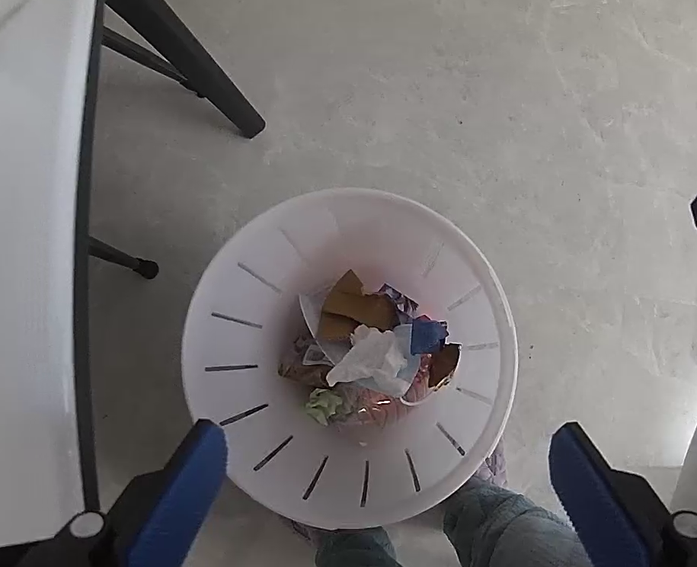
The point at (123, 175) — depth? 92.2 cm
The point at (336, 113) — depth? 89.0 cm
The point at (615, 138) — depth? 82.7 cm
The point at (674, 377) — depth? 75.5 cm
The point at (663, 386) — depth? 75.5 cm
